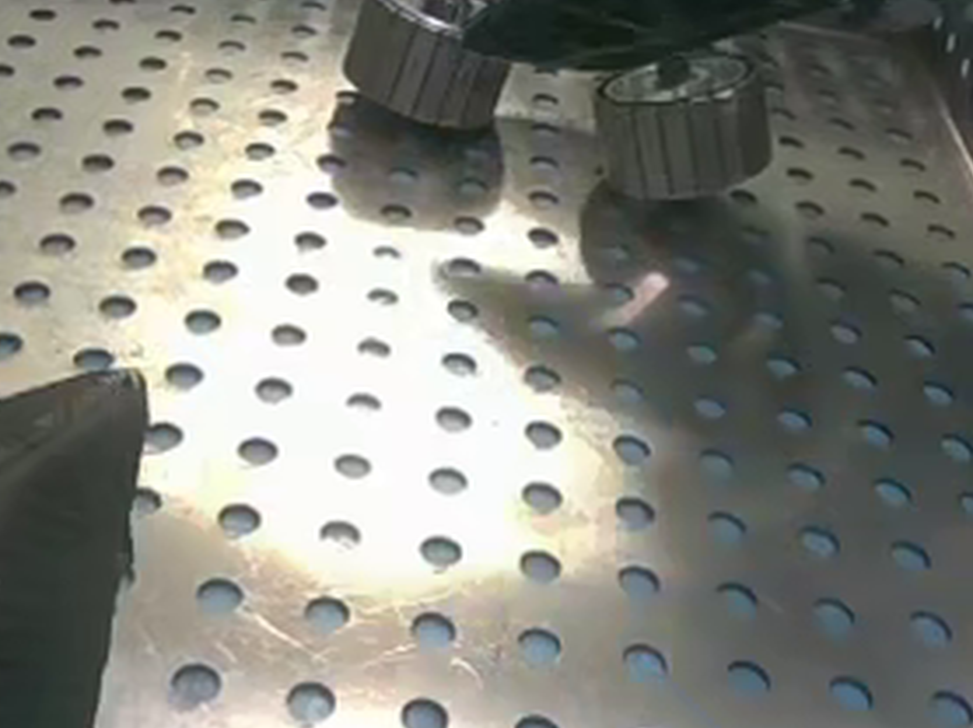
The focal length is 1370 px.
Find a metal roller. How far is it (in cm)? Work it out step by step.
Pixel: (414, 64)
Opposite edges: (359, 25), (504, 77)
Span in pixels = √((504 − 359)² + (77 − 25)²) = 154 px
Real span ≈ 3.4 cm
Depth = focal length × real span / span in pixels = 1370 × 3.4 / 154 = 30.2 cm
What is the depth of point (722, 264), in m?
0.277
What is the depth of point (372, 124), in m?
0.303
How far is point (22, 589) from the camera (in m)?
0.077
